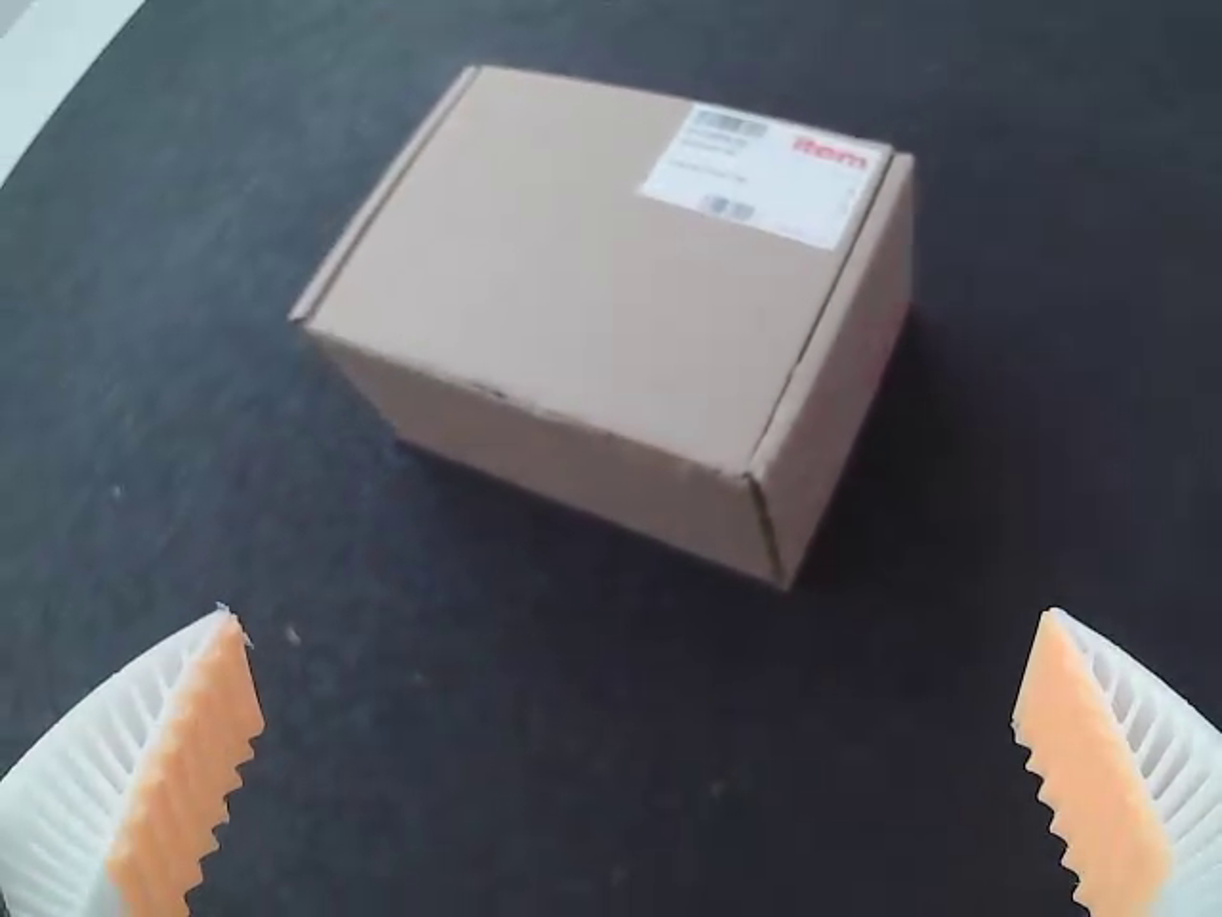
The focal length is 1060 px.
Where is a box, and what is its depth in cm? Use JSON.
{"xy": [625, 300], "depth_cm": 31.0}
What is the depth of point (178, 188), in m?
0.53
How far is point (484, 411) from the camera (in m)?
0.33
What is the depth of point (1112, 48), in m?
0.44
